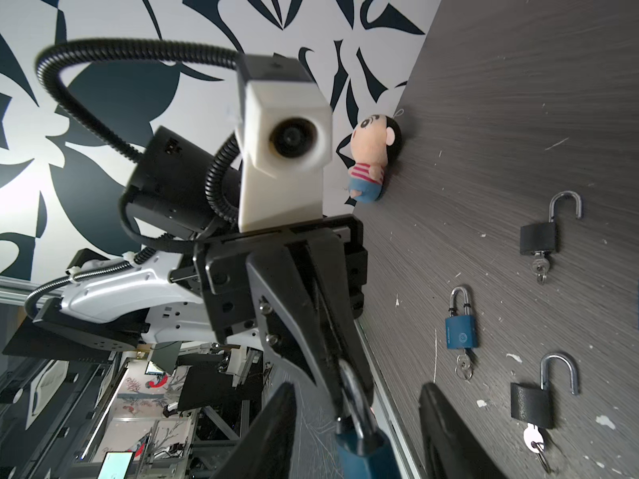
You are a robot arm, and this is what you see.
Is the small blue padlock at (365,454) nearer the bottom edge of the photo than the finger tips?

yes

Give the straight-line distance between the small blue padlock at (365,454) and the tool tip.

0.7 in

